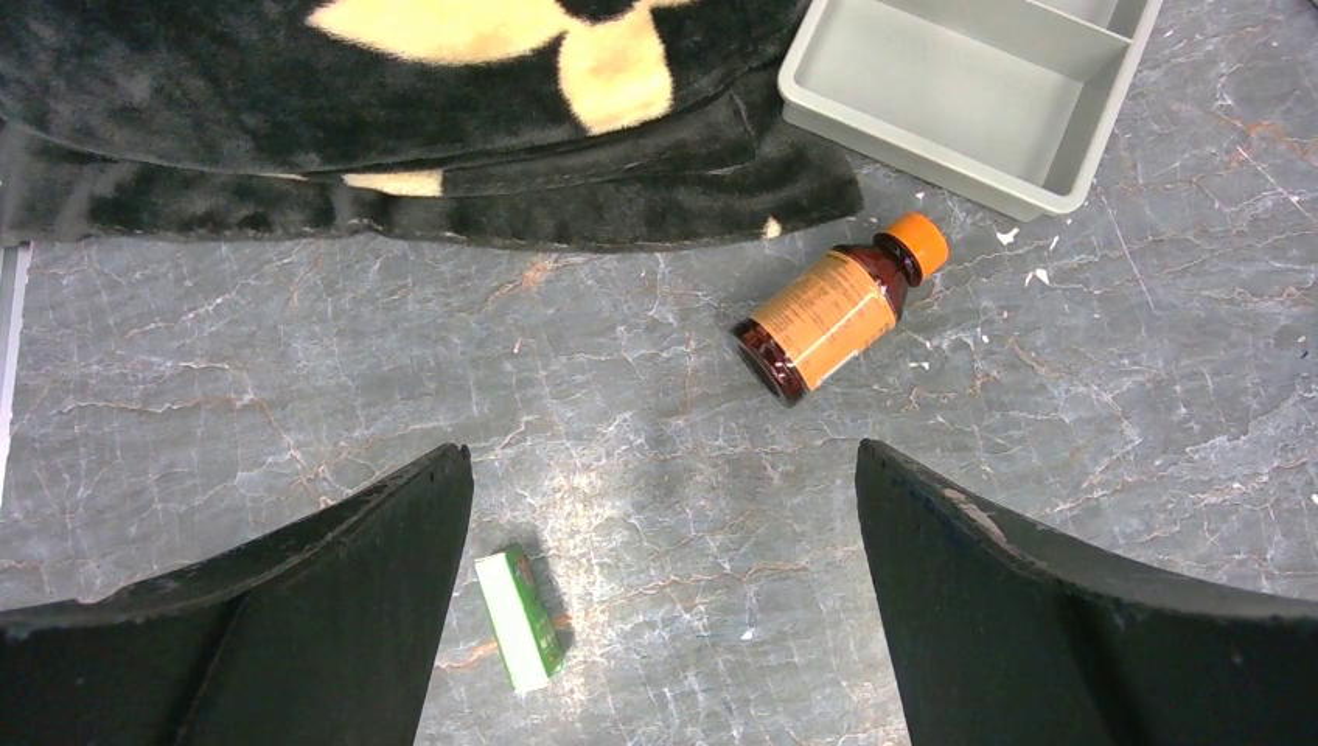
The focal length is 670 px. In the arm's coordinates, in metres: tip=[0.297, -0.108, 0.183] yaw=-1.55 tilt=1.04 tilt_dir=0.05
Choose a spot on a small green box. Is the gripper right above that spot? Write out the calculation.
Small green box: at (519, 617)
Where the gripper would land: (679, 469)
Error right in the picture: about -0.066 m
Error up in the picture: about -0.062 m
Picture right, in the arm's axes = (cos(yaw), sin(yaw)) = (cos(-1.55), sin(-1.55)) = (0.021, -1.000)
Picture up, in the arm's axes = (-sin(yaw), cos(yaw)) = (1.000, 0.021)
Move = error right * picture right + error up * picture up = -0.066 * (0.021, -1.000) + (-0.062) * (1.000, 0.021) = (-0.063, 0.065) m
Goal = tip + move = (0.297, -0.108) + (-0.063, 0.065) = (0.234, -0.043) m
Distance to move = sqrt((-0.063)^2 + 0.065^2) = 0.091 m
Lined up (within 0.02 m)? 0.091 >= 0.02, so no
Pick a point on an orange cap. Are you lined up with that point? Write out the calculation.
Orange cap: at (913, 229)
Where the gripper would land: (679, 469)
Error right in the picture: about 0.103 m
Error up in the picture: about 0.103 m
Picture right, in the arm's axes = (cos(yaw), sin(yaw)) = (cos(-1.55), sin(-1.55)) = (0.021, -1.000)
Picture up, in the arm's axes = (-sin(yaw), cos(yaw)) = (1.000, 0.021)
Move = error right * picture right + error up * picture up = 0.103 * (0.021, -1.000) + 0.103 * (1.000, 0.021) = (0.105, -0.101) m
Goal = tip + move = (0.297, -0.108) + (0.105, -0.101) = (0.402, -0.209) m
Distance to move = sqrt(0.105^2 + (-0.101)^2) = 0.146 m
Lined up (within 0.02 m)? 0.146 >= 0.02, so no
